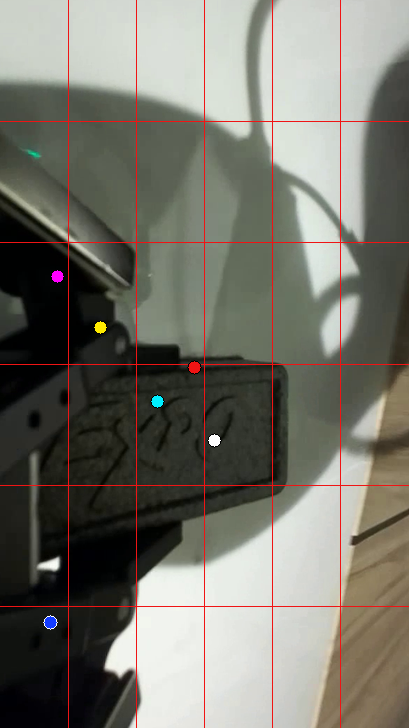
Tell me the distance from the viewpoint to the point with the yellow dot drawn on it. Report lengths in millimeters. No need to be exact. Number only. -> 120
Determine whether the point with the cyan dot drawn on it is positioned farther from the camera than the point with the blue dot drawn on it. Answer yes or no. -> Yes.
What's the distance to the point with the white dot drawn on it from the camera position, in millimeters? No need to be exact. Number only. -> 169
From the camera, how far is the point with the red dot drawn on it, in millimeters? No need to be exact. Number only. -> 163
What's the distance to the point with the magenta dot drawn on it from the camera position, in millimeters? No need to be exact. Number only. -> 113
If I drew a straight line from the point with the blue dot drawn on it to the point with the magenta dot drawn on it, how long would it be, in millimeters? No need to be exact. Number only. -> 69
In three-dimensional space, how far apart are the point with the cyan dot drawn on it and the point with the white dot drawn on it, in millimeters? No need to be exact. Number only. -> 27
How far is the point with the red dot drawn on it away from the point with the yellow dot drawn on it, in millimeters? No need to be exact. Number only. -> 50
